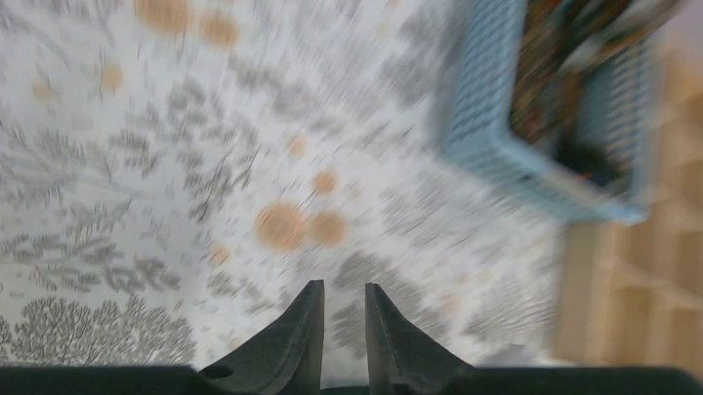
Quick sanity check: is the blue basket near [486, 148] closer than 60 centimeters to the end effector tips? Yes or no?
Yes
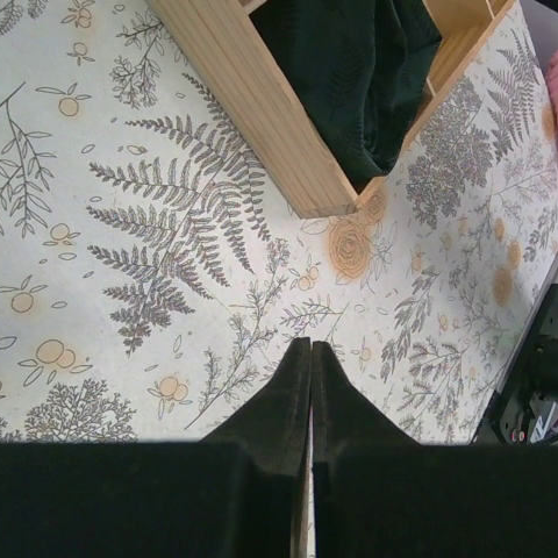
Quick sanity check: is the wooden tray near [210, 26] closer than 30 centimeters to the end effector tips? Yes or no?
Yes
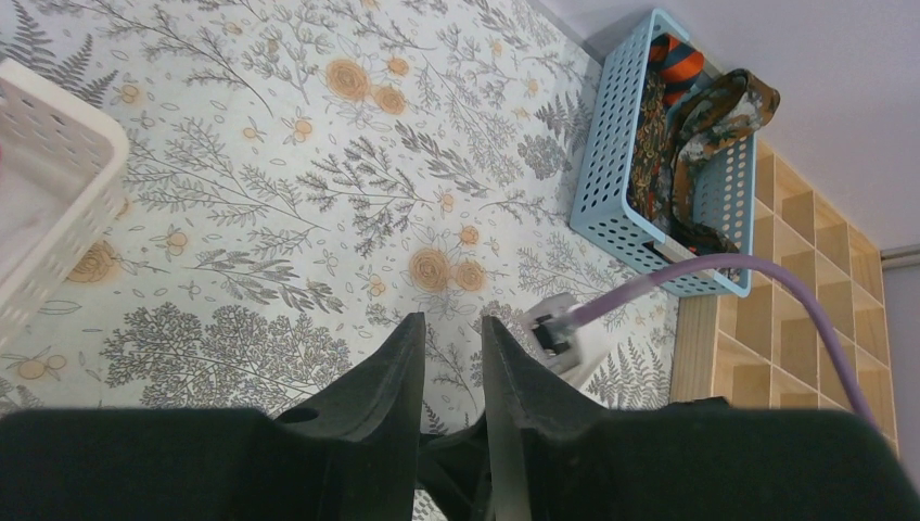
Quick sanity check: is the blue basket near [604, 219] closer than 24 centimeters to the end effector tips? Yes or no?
No
